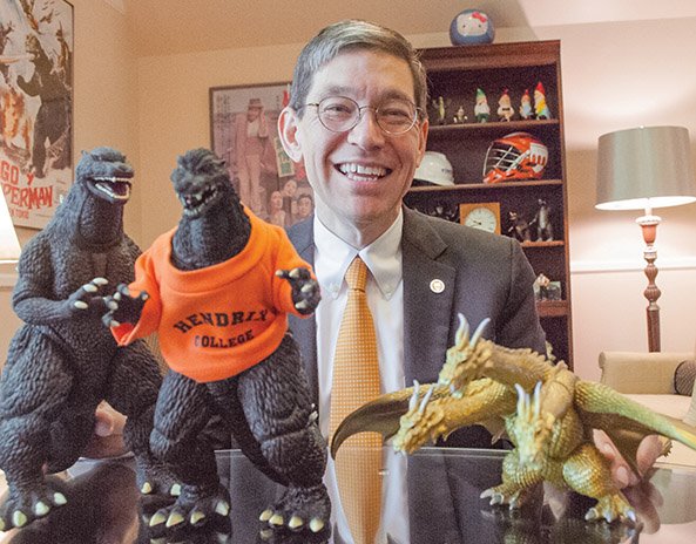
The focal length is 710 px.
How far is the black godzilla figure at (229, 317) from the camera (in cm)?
57.8
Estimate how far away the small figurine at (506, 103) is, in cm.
343.9
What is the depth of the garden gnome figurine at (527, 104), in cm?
341.6
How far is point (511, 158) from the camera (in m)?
3.34
